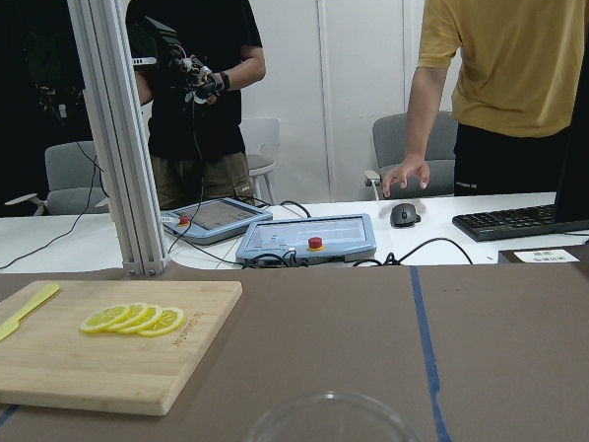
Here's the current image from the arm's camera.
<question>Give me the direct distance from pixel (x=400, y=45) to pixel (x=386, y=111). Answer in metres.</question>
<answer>0.33 m</answer>
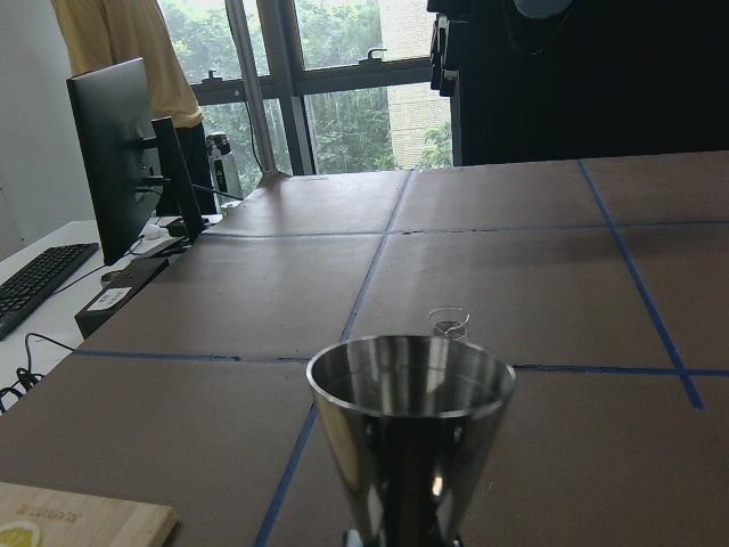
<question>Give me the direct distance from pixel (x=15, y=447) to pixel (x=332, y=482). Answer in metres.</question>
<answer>0.38 m</answer>
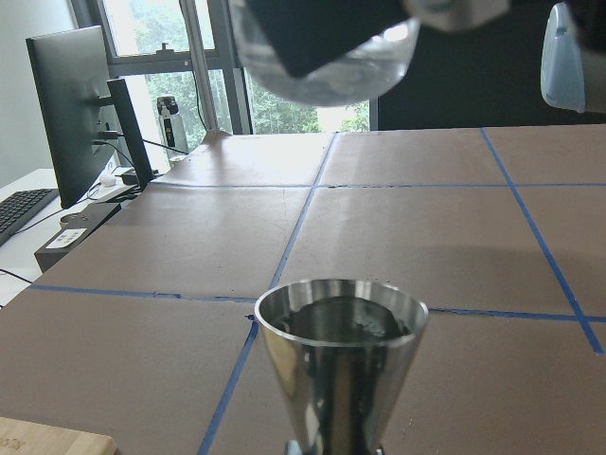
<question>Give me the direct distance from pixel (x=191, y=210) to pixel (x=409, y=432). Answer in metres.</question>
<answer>0.63 m</answer>
